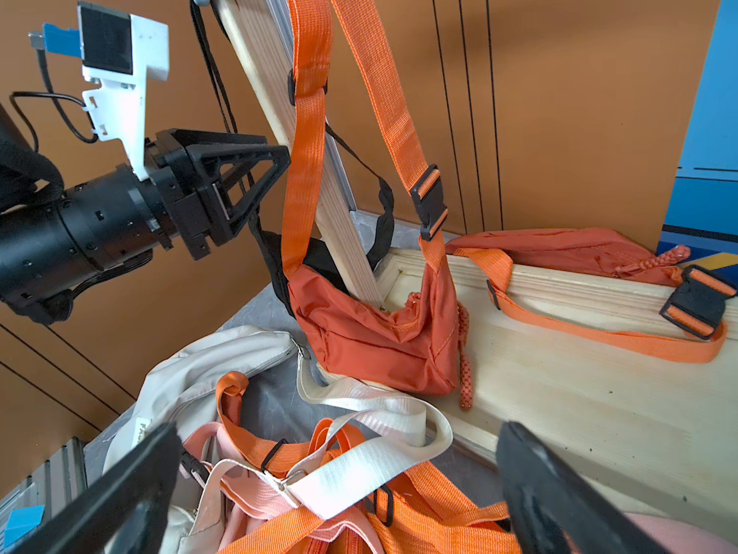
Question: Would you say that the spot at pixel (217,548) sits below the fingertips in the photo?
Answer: yes

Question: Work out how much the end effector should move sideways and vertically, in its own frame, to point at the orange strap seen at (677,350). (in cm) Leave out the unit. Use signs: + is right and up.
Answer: 35.4, -15.2

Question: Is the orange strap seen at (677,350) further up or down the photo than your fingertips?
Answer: up

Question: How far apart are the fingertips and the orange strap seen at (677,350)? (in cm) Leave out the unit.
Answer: 43.7

